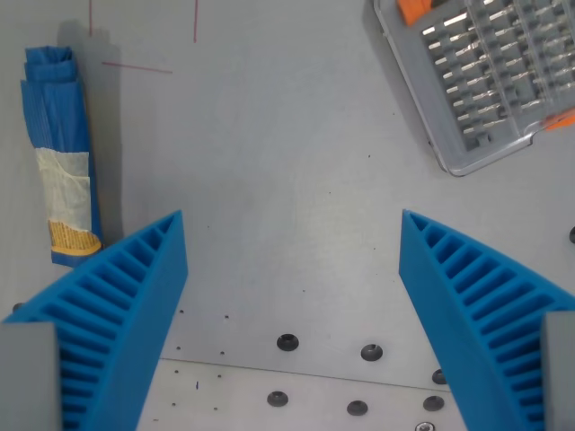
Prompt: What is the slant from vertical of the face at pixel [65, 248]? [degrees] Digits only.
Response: 70

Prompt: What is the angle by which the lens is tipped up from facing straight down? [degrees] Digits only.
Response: 25

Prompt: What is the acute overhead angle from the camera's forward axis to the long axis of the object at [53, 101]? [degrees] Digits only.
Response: 3

